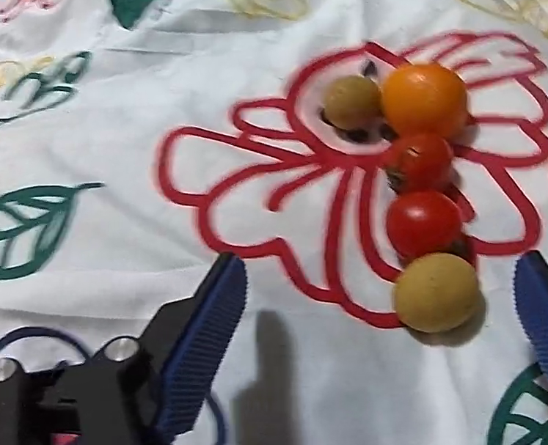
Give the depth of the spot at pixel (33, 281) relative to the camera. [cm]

The camera is 14.9 centimeters from the spot at pixel (33, 281).

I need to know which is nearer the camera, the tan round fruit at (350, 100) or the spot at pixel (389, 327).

Going with the spot at pixel (389, 327).

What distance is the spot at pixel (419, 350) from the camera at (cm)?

Approximately 14.1 centimeters.

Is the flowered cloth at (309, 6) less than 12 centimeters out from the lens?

No.

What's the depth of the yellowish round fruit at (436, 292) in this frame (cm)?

It's roughly 13.3 centimeters from the lens.

